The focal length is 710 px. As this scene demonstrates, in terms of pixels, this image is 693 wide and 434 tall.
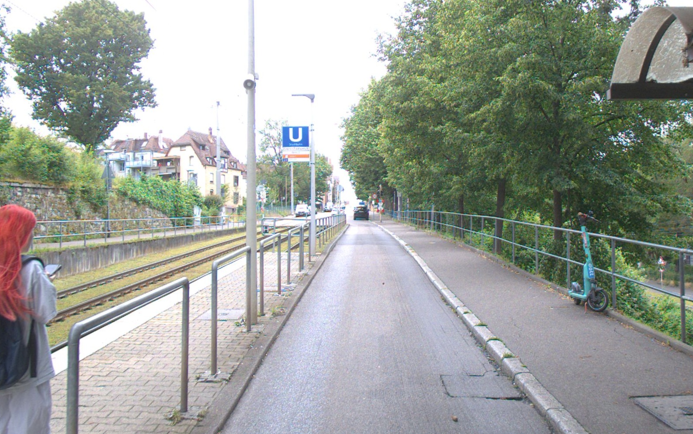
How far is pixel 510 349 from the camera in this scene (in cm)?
725

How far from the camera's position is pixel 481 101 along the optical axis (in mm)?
14493

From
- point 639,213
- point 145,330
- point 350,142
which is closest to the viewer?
point 145,330

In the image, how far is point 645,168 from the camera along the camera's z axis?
14.3 meters

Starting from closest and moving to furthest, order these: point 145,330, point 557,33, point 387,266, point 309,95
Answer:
point 145,330
point 557,33
point 387,266
point 309,95

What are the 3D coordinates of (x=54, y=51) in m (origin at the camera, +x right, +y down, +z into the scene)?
(-18.18, -9.84, 44.79)

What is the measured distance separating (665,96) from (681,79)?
489 mm

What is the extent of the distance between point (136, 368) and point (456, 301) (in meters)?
5.56

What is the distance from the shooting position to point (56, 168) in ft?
99.1

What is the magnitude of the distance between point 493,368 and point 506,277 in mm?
6778

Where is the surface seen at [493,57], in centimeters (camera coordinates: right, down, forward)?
(287, -297, 1365)

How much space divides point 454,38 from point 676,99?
10407 millimetres

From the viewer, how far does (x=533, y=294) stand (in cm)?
1095

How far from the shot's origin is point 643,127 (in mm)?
13178

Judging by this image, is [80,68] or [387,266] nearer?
[387,266]

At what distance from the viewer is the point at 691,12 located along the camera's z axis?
183 inches

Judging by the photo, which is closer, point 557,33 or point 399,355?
point 399,355

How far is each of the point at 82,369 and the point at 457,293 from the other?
9.02 m

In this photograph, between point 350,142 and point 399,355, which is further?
point 350,142

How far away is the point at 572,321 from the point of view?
8673 mm

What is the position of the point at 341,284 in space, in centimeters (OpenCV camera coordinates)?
(-10, 119, 1321)

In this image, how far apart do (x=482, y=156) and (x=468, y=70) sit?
1704mm

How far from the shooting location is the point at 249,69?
8597mm
